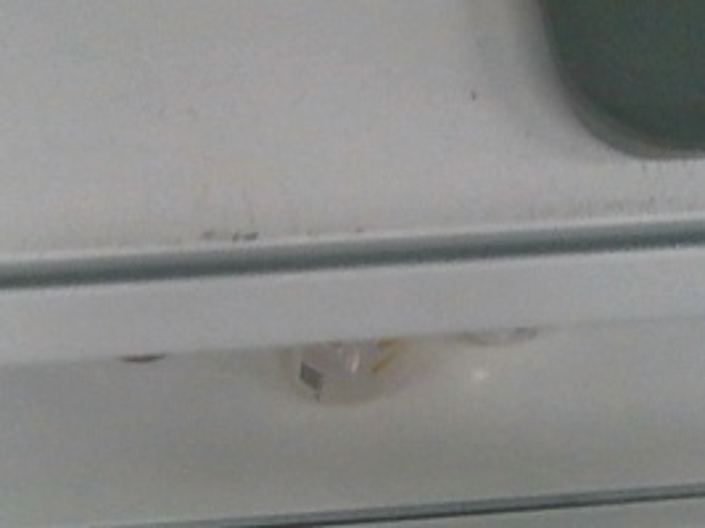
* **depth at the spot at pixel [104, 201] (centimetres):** 28.9
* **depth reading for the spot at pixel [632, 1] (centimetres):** 32.7
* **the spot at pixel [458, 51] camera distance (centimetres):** 32.1
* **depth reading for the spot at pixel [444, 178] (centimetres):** 29.8
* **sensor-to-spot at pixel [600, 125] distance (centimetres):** 30.4
